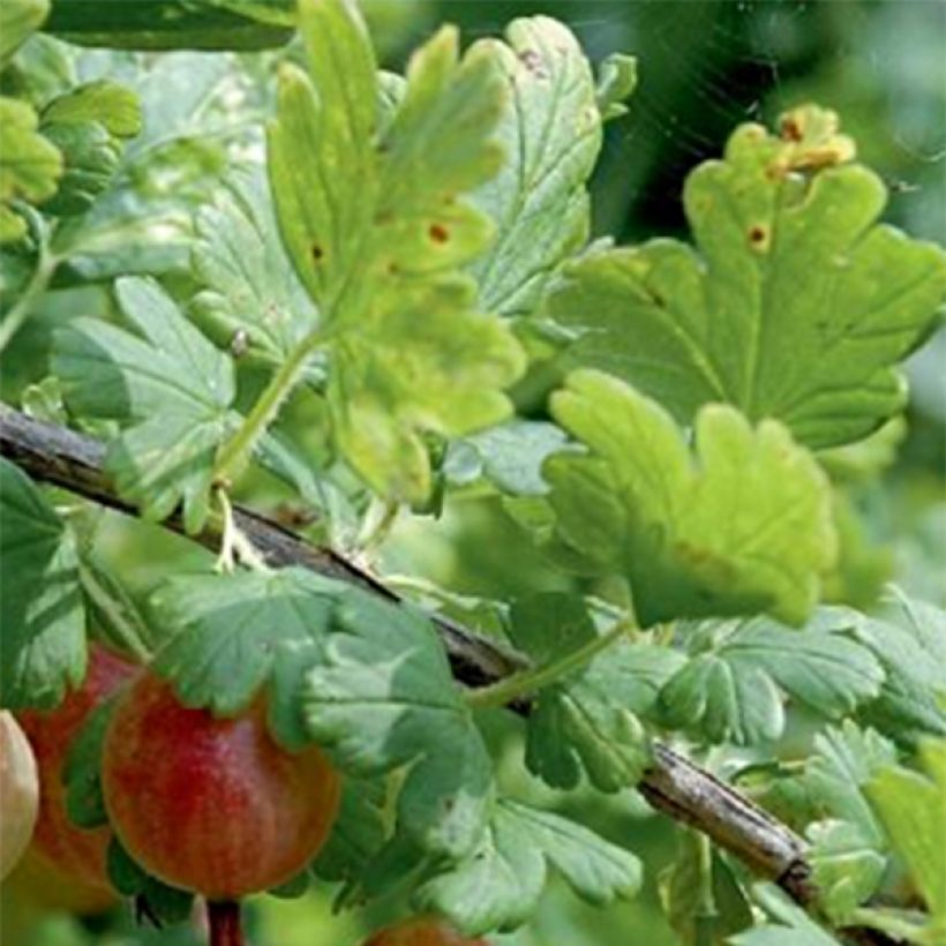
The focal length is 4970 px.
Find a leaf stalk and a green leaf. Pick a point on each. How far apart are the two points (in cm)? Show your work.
Leaf stalk: pixel (545, 672), depth ≈ 40.5 cm
Green leaf: pixel (539, 164), depth ≈ 42.3 cm
Difference across the image ≈ 4.3 cm
Depth difference = 42.3 − 40.5 = 1.8 cm
Distance = √(difference across the image² + depth difference²) = √(4.3² + 1.8²) = 4.7 cm
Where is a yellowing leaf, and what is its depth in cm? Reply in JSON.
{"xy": [690, 504], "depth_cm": 37.9}
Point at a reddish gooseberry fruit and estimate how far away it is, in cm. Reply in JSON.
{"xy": [212, 797], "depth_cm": 40.3}
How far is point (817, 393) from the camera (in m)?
0.395
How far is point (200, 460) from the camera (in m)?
0.400
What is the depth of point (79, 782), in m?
0.419
